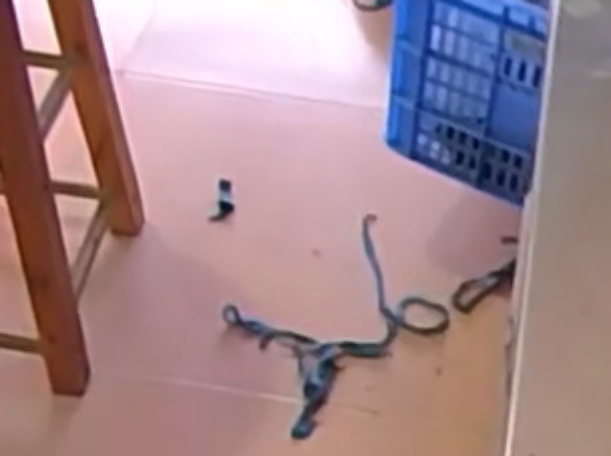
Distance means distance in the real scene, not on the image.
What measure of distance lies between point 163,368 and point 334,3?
80.1cm

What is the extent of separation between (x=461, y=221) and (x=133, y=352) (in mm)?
458

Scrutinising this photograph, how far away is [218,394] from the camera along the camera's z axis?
1.490m

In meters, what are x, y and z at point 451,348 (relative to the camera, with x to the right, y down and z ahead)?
(0.175, 0.144, 1.526)

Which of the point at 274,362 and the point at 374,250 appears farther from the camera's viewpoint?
the point at 374,250

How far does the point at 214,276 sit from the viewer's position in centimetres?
162.8

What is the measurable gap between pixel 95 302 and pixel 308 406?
0.302 m

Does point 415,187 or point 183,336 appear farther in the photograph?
point 415,187

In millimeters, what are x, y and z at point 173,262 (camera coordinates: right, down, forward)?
(-167, 43, 1630)

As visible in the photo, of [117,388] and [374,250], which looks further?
[374,250]

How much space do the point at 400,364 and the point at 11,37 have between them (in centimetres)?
60.4

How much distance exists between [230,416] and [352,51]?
0.732 meters

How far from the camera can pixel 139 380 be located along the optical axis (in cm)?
150.7

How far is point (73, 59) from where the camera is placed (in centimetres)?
137.2

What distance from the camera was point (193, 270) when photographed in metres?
1.631

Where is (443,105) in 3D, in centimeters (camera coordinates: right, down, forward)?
(15.7, -14.0, 143.7)

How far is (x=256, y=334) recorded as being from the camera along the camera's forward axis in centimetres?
153.8

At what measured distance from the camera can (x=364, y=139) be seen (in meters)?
1.852

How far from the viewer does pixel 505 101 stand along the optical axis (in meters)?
1.386

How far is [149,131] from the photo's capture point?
1.766 metres

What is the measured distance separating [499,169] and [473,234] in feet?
0.656
